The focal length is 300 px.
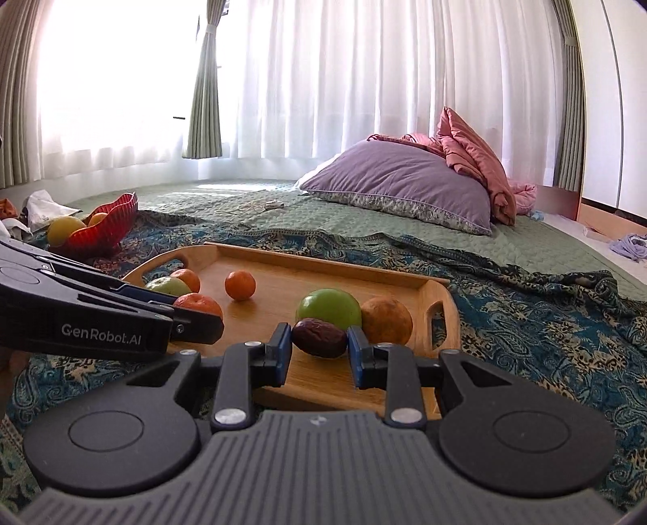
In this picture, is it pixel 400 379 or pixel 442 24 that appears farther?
pixel 442 24

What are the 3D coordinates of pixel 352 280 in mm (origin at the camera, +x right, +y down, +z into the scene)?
(45, 32, 406)

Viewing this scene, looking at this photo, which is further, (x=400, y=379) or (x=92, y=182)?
(x=92, y=182)

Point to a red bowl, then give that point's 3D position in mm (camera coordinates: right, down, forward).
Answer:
(101, 230), at (-371, -45, 415)

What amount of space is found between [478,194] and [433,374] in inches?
36.23

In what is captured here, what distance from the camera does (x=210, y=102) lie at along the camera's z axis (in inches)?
62.33

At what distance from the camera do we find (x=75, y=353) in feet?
0.249

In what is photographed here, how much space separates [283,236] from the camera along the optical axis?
577 millimetres

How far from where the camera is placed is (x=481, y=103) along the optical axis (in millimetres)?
1363

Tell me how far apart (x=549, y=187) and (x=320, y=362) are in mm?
1783

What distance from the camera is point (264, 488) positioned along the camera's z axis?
37 mm

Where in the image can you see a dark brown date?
(320,337)

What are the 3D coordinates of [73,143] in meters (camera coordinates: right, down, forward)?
(-1.097, -0.507, 0.937)

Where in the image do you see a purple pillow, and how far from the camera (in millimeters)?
(404, 190), 901 millimeters

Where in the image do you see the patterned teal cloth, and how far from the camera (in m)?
[546, 323], 0.308 m

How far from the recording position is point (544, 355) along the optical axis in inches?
9.63

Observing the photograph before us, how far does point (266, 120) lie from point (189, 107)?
49.5cm

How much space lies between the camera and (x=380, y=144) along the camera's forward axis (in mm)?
1076

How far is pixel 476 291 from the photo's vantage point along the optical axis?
0.393 metres

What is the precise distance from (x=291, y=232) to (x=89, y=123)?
1.244 m

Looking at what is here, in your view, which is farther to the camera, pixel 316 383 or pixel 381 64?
pixel 381 64
